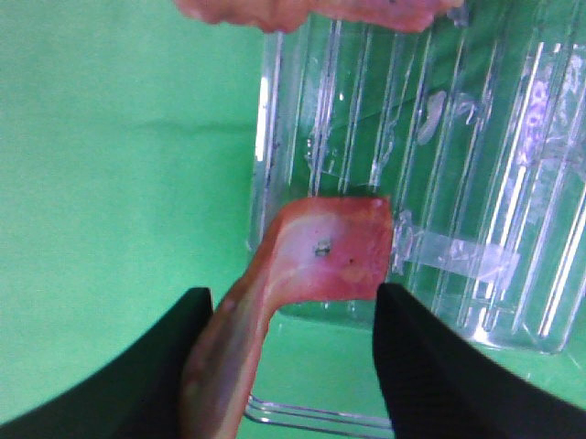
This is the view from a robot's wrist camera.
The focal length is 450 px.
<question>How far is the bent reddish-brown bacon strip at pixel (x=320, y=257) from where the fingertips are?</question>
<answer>About 0.06 meters.</answer>
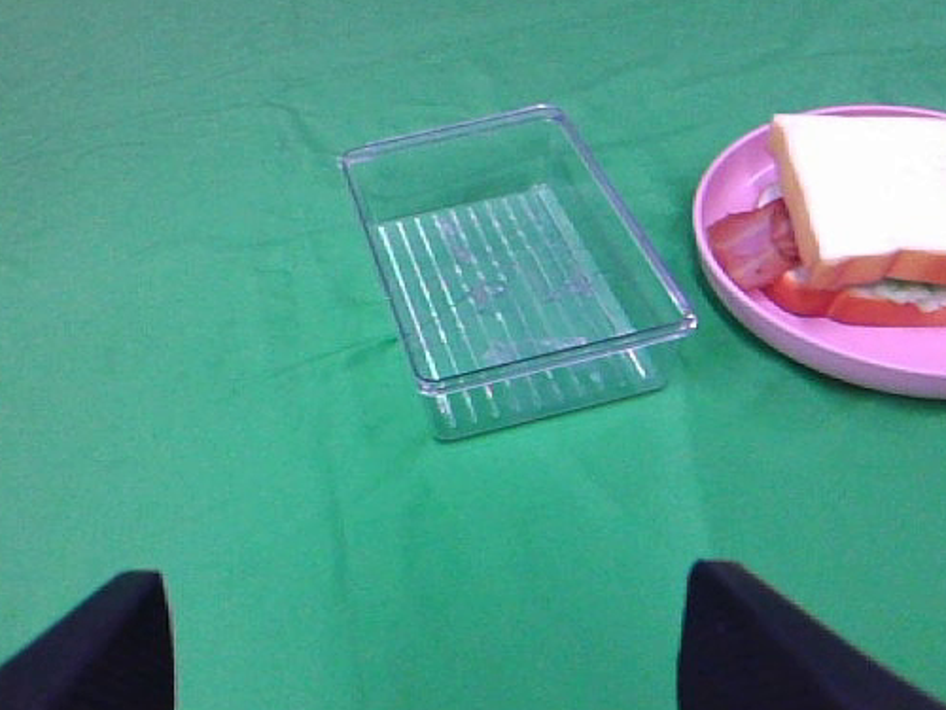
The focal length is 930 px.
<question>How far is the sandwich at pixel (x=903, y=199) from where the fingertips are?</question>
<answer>About 0.43 meters.</answer>
